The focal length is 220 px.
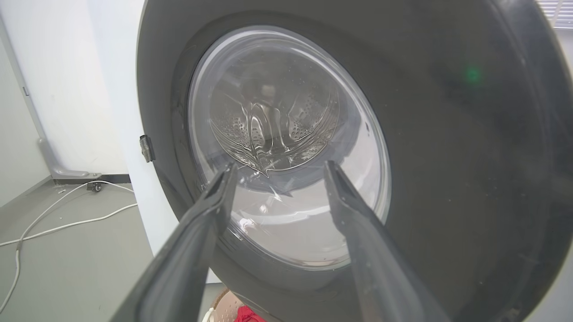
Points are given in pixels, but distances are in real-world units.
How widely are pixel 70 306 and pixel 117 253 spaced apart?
0.184m

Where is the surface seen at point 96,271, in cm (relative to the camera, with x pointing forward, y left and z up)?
(65.1, 58.3, -36.1)

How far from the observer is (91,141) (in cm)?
97.0

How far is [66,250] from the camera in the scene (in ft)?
2.343

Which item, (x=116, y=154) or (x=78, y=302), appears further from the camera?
(x=116, y=154)

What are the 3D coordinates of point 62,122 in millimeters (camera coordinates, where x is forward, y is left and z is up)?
(917, 973, 144)

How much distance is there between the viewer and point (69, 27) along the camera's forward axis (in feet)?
2.498

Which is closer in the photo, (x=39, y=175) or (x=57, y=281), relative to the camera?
(x=57, y=281)

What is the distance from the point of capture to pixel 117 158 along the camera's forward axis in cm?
101.9

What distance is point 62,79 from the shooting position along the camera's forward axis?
2.755ft

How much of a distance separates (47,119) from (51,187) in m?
0.340

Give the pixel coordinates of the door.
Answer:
(447, 157)

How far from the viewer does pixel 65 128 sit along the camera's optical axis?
0.930 metres

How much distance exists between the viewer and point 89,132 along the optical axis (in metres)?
0.951

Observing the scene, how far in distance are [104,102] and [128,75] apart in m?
0.737

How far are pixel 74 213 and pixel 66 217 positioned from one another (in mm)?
29

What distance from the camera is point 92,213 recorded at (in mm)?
883

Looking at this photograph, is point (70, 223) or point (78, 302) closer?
point (78, 302)
